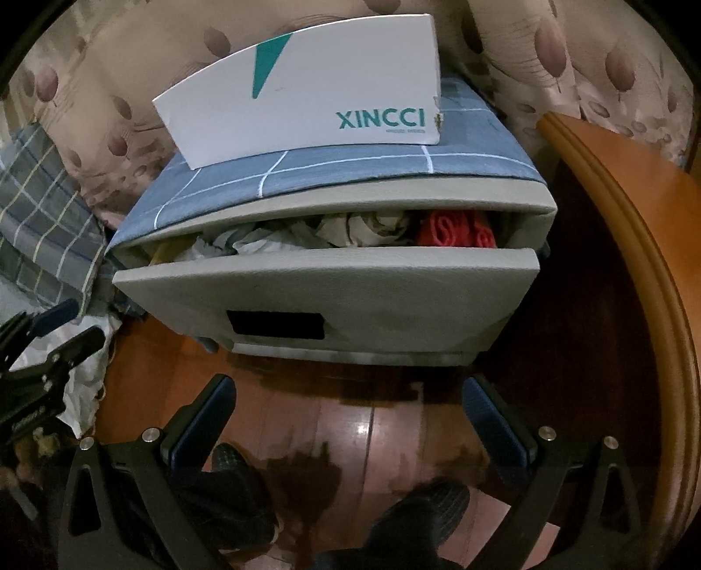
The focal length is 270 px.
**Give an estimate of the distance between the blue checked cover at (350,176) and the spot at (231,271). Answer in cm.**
approximately 11.4 centimetres

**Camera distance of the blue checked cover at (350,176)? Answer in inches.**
approximately 6.9 inches

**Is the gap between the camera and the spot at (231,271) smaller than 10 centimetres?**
no

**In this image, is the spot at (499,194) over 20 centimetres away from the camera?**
no

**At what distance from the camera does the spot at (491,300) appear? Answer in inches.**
approximately 7.1 inches

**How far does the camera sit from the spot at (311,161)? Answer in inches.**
approximately 7.8 inches

